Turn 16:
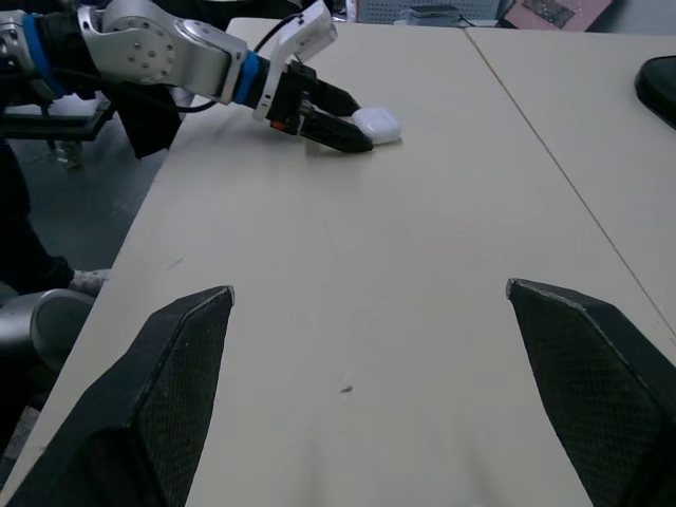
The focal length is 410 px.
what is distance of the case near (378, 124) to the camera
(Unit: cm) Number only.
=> 43
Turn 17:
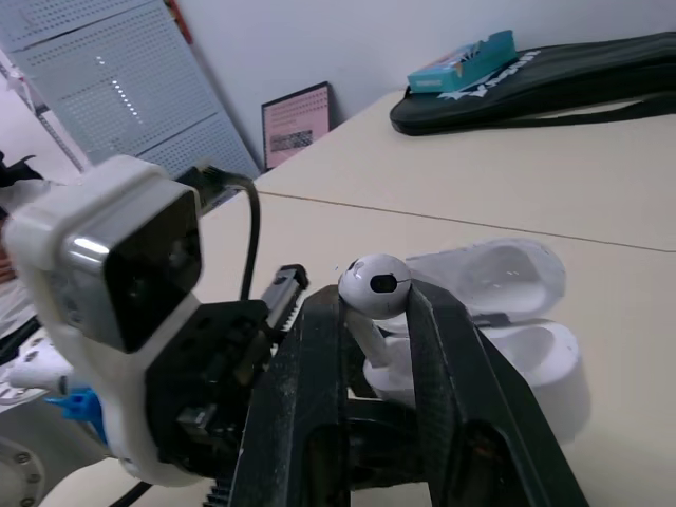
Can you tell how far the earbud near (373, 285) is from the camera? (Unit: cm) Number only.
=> 10
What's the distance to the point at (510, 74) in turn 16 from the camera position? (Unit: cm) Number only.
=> 60
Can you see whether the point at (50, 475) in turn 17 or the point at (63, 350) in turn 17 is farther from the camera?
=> point at (50, 475) in turn 17
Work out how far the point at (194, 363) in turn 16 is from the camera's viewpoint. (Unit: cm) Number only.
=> 8
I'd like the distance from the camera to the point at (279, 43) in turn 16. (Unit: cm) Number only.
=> 37
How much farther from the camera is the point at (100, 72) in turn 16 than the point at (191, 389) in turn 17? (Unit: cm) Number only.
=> 22
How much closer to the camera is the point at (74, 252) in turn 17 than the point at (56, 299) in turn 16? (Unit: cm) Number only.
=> 32
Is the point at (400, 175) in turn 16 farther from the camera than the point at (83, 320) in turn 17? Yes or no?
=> Yes.
